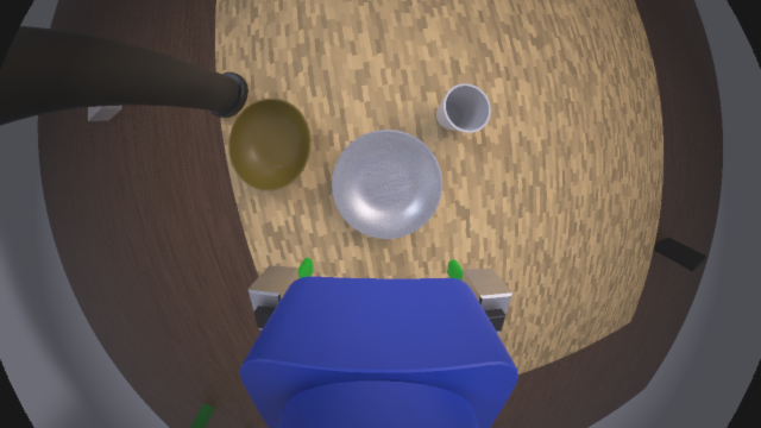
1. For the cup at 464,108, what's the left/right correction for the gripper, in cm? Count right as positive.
14.0
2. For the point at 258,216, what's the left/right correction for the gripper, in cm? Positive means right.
-24.0
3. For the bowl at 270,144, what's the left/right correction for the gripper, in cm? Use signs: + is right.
-20.0
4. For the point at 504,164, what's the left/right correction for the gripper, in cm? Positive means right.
23.0
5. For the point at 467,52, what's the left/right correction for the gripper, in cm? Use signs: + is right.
15.6
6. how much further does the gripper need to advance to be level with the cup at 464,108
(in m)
0.280
